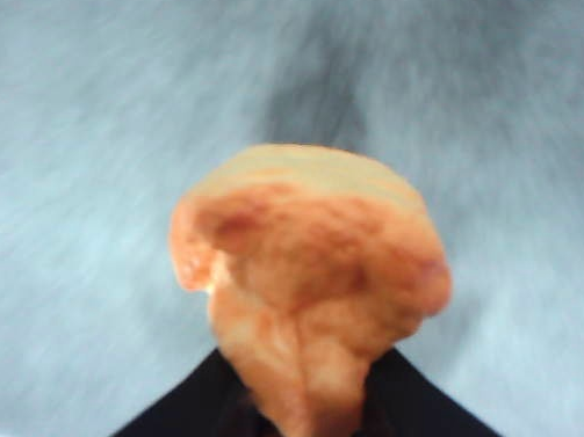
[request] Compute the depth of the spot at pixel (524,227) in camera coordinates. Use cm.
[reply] 13.4 cm
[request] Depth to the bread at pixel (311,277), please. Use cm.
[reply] 8.3 cm
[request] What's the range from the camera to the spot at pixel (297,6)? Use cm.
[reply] 11.8 cm
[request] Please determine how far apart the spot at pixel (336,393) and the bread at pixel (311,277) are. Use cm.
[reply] 1.8 cm
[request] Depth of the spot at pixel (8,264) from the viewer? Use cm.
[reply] 16.7 cm
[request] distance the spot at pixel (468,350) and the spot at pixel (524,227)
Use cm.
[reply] 4.2 cm
